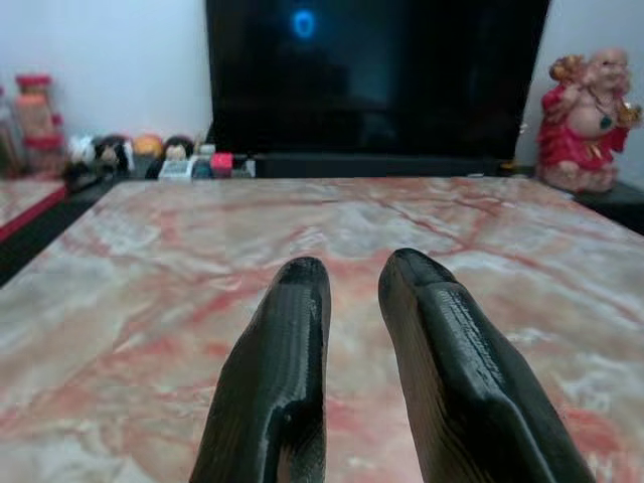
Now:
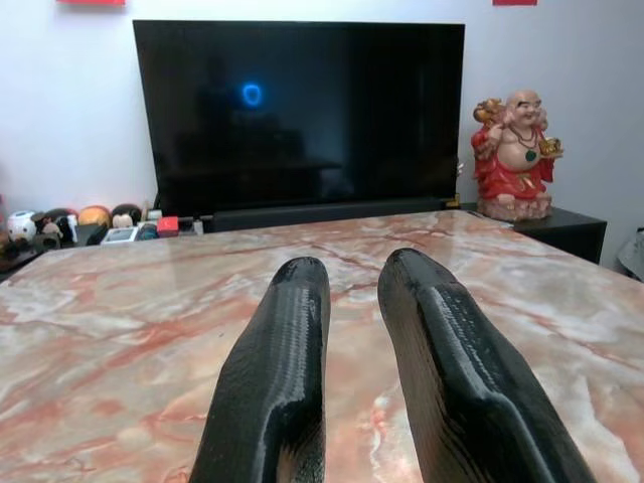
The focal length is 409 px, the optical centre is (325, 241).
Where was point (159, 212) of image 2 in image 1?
[212, 147]
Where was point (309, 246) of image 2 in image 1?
[378, 203]
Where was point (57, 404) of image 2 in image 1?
[170, 340]
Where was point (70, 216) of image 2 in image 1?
[127, 144]
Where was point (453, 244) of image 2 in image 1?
[525, 217]
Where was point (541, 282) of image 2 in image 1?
[623, 270]
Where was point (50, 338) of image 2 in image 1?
[147, 275]
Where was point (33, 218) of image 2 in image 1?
[93, 143]
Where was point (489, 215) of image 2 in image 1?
[548, 183]
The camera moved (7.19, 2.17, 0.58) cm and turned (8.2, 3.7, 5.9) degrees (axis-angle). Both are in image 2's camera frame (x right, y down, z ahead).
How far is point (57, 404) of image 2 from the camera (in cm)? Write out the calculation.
Match in image 1: (170, 340)
Lens distortion: small
With the camera's turn undone = (170, 340) rotated by (-8.2, -3.7, -5.9) degrees = (145, 427)
Disparity in x = 145 - 57 = 88 px
Pixels from centre = 145 - 325 = -180 px
Depth = (focal length * move right - pixels from centre * move ahead) / disparity = (409 * 7.19 - (-180) * 0.58) / 88 = (2940.71 - (-104.4)) / 88 = 3045.11 / 88 = 34.6 cm
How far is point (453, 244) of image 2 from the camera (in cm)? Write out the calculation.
Match in image 1: (525, 217)
Lens distortion: small
With the camera's turn undone = (525, 217) rotated by (-8.2, -3.7, -5.9) degrees = (493, 257)
Disparity in x = 493 - 453 = 40 px
Pixels from centre = 493 - 325 = 168 px
Depth = (focal length * move right - pixels from centre * move ahead) / disparity = (409 * 7.19 - 168 * 0.58) / 40 = (2940.71 - 97.44) / 40 = 2843.27 / 40 = 71.1 cm
